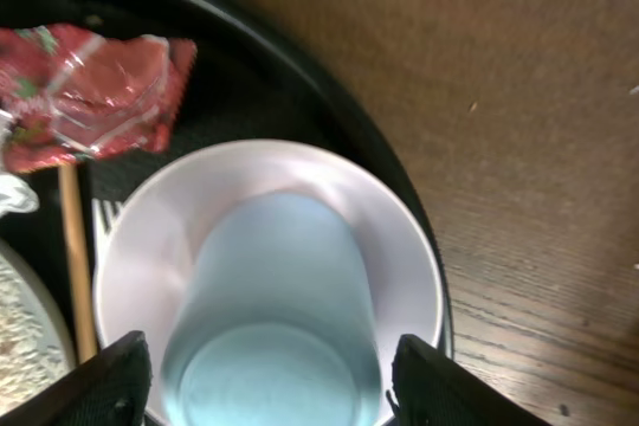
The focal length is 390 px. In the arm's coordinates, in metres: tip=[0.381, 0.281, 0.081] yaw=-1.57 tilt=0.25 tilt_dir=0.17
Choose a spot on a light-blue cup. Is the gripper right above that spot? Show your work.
Light-blue cup: at (270, 356)
Spot straight below the gripper: (270, 352)
Gap right in the picture ≈ 0.000 m
Gap up in the picture ≈ 0.003 m
Picture right, in the arm's axes = (cos(yaw), sin(yaw)) = (cos(-1.57), sin(-1.57)) = (0.001, -1.000)
Picture up, in the arm's axes = (-sin(yaw), cos(yaw)) = (1.000, 0.001)
Move = gap right × picture right + gap up × picture up = 0.000 × (0.001, -1.000) + 0.003 × (1.000, 0.001) = (0.003, 0.000) m
Target = tip + move = (0.381, 0.281) + (0.003, 0.000) = (0.384, 0.281) m
Length of the move = √(0.003² + 0.000²) = 0.003 m
Lined up (within 0.02 m)? 0.003 < 0.02, so yes
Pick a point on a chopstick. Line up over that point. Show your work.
Chopstick: at (68, 170)
Spot straight below the gripper: (270, 352)
Gap right in the picture ≈ -0.095 m
Gap up in the picture ≈ 0.038 m
Picture right, in the arm's axes = (cos(yaw), sin(yaw)) = (cos(-1.57), sin(-1.57)) = (0.001, -1.000)
Picture up, in the arm's axes = (-sin(yaw), cos(yaw)) = (1.000, 0.001)
Move = gap right × picture right + gap up × picture up = -0.095 × (0.001, -1.000) + 0.038 × (1.000, 0.001) = (0.038, 0.095) m
Target = tip + move = (0.381, 0.281) + (0.038, 0.095) = (0.419, 0.376) m
Length of the move = √(0.038² + 0.095²) = 0.102 m
Lined up to begin with (within 0.02 m)? 0.102 ≥ 0.02, so no
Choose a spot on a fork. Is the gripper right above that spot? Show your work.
Fork: at (107, 208)
Spot straight below the gripper: (270, 352)
Gap right in the picture ≈ -0.080 m
Gap up in the picture ≈ 0.020 m
Picture right, in the arm's axes = (cos(yaw), sin(yaw)) = (cos(-1.57), sin(-1.57)) = (0.001, -1.000)
Picture up, in the arm's axes = (-sin(yaw), cos(yaw)) = (1.000, 0.001)
Move = gap right × picture right + gap up × picture up = -0.080 × (0.001, -1.000) + 0.020 × (1.000, 0.001) = (0.020, 0.080) m
Target = tip + move = (0.381, 0.281) + (0.020, 0.080) = (0.401, 0.361) m
Length of the move = √(0.020² + 0.080²) = 0.082 m
Lined up (within 0.02 m)? 0.082 ≥ 0.02, so no
